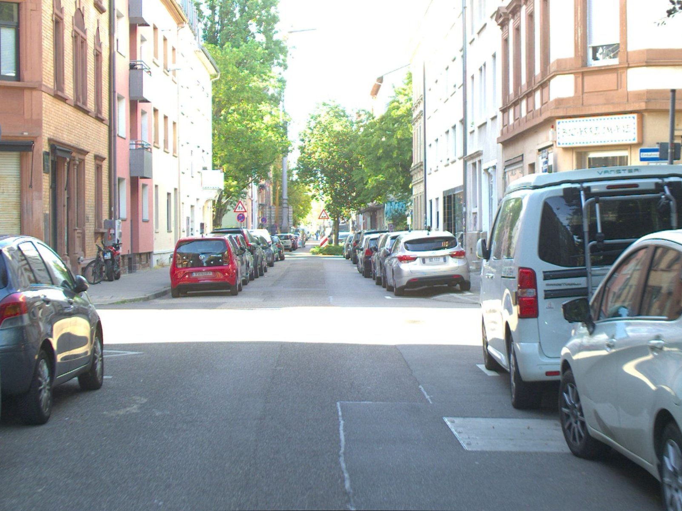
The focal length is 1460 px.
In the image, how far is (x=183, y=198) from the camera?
6393cm

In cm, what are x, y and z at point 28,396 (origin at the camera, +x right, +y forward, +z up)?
(-243, 1137, -109)

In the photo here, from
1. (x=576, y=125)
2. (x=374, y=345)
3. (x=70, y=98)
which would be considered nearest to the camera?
(x=374, y=345)

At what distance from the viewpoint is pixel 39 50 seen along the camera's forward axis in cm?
3373

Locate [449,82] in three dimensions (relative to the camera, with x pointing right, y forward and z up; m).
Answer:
(5.08, 68.55, 8.05)

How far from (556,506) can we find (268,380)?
666 cm

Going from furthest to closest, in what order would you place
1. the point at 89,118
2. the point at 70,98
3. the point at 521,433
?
the point at 89,118
the point at 70,98
the point at 521,433

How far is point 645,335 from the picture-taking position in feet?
26.1

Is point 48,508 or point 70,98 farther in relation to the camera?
point 70,98

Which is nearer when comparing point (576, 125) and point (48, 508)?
point (48, 508)

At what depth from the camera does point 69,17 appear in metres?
35.7

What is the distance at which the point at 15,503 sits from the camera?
810 cm

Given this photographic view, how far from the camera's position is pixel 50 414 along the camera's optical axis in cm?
1123

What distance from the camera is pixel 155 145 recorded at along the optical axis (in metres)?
53.3

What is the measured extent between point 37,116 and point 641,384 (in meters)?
27.5

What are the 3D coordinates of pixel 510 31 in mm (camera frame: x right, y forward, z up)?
(5180, 44734, 6811)

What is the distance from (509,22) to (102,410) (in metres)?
34.7

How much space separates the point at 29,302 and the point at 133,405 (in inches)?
67.6

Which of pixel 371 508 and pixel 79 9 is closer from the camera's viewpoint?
pixel 371 508

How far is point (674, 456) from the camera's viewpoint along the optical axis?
24.5ft

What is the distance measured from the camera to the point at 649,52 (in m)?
31.4

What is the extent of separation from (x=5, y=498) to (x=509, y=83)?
1526 inches

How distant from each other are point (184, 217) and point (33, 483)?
55.5m
